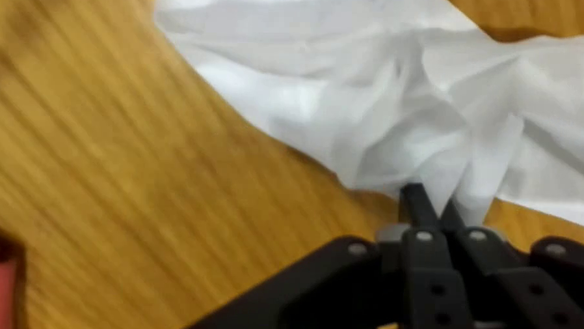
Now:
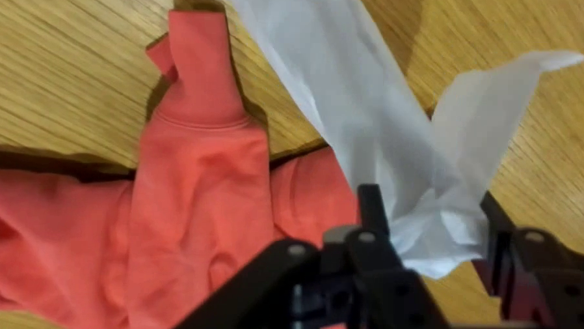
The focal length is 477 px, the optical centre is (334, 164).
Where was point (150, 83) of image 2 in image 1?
out of view
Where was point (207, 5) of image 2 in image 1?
[1, 238]
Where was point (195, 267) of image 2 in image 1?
out of view
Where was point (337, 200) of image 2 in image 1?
out of view
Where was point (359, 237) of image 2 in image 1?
on the gripper
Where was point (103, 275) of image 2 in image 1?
out of view
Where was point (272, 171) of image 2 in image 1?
out of view
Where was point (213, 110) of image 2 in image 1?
out of view
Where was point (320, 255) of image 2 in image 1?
on the gripper
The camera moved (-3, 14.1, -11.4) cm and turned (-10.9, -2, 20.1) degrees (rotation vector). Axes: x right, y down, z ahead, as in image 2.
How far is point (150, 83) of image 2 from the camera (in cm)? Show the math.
In image 1: out of view, so can't triangulate
Depth ≈ 34.3 cm
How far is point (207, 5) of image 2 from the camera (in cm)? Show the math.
In image 1: (1, 238)
Lens distortion: small
With the camera's turn undone = (1, 238) rotated by (10.9, 2, -20.1) degrees = (63, 249)
Parallax in y = 249 − 5 = 244 px
Pixels from centre = 249 − 164 = 85 px
Depth = (focal length × move down − pixels from centre × move ahead) ÷ parallax = (477 × 14.1 − 85 × (-11.4)) ÷ 244 = (6725.7 − (-969)) ÷ 244 = 7694.7 ÷ 244 = 31.5 cm
